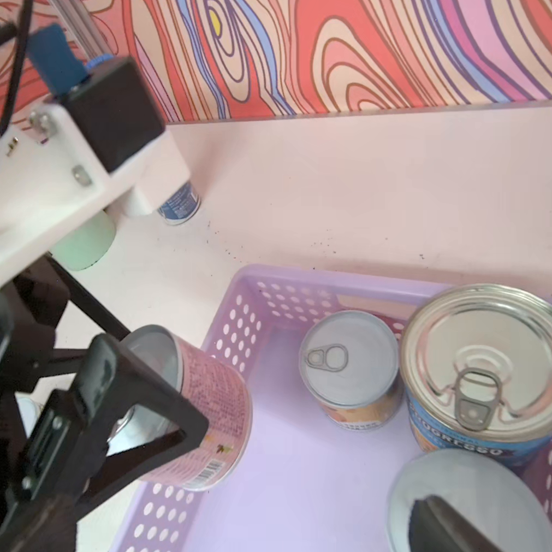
The sideways correction needed to align the end effector with the blue-labelled can near (493,354) is 0.13 m right.
The Euclidean distance from the gripper fingertips to the white-lidded can near (348,352) is 0.21 m.
Measured at the fingertips, my distance to the pink-labelled can near (202,377) is 0.12 m.
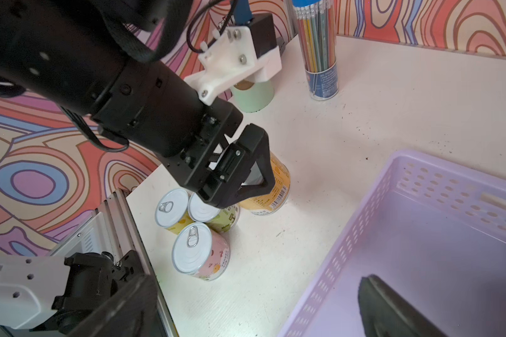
The sideways correction needed to align the end effector with the lilac basket near (451,231) is 0.25 m right.
